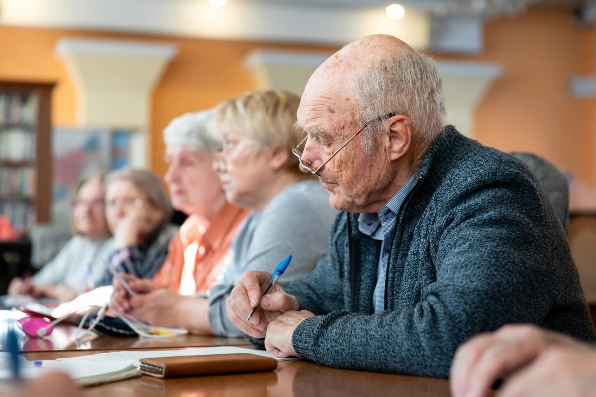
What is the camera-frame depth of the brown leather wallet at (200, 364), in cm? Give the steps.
Opposite edges: (139, 369), (276, 361)
Physical size across the view ≈ 15.4 cm
Size in the image = sqrt((276 - 139)^2 + (369 - 361)^2) = 137 px
Focal length ≈ 1170 px
Distance from the camera = focal length * physical size / size in the image = 1170 * 15.4 / 137 = 131.5 cm
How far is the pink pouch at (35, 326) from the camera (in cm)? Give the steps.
Opposite edges: (23, 331), (53, 327)
Physical size across the view ≈ 4.4 cm
Size in the image = sqrt((53 - 23)^2 + (331 - 327)^2) = 30 px
Distance from the camera = focal length * physical size / size in the image = 1170 * 4.4 / 30 = 171.6 cm
